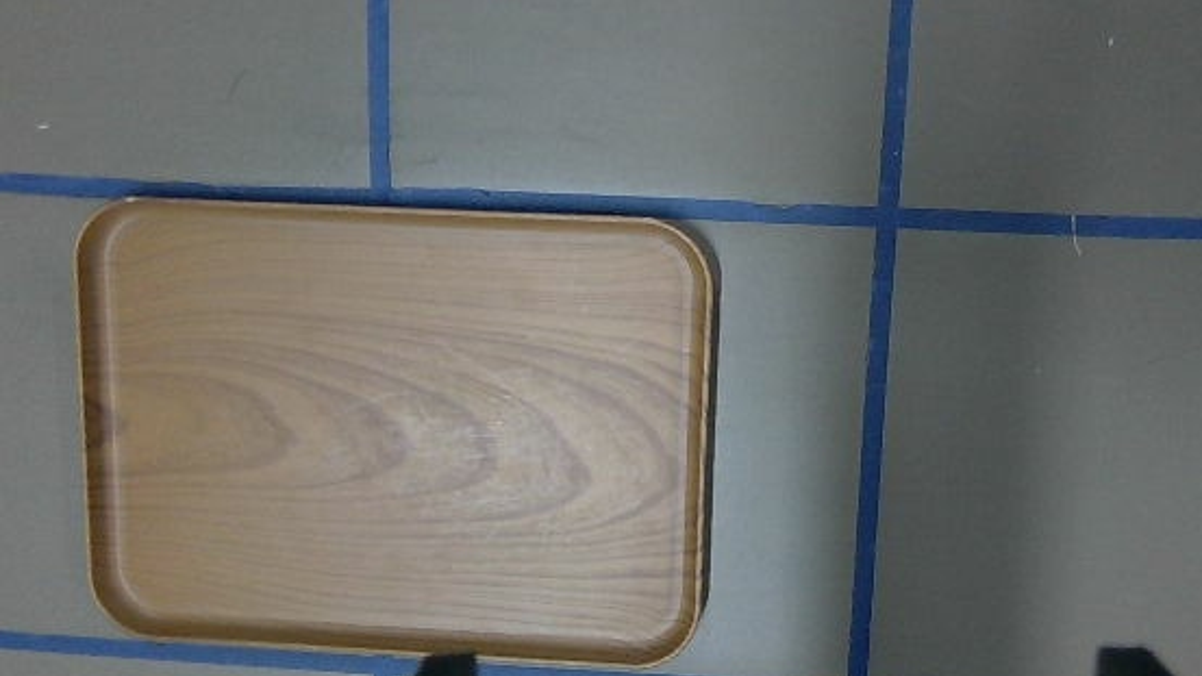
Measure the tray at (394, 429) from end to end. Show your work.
Actual span ~ 31.5 cm
Endpoints: (83, 418), (708, 445)
Span in pixels = sqrt((708 - 83)**2 + (445 - 418)**2) = 626 px
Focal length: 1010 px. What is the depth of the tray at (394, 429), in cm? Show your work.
Depth = focal length * actual span / span in pixels = 1010 * 31.5 / 626 = 50.8 cm
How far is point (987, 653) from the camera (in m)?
0.504
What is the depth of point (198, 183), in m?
0.491
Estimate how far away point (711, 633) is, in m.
0.509
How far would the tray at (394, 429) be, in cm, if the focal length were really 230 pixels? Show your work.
Depth = focal length * actual span / span in pixels = 230 * 31.5 / 626 = 11.6 cm
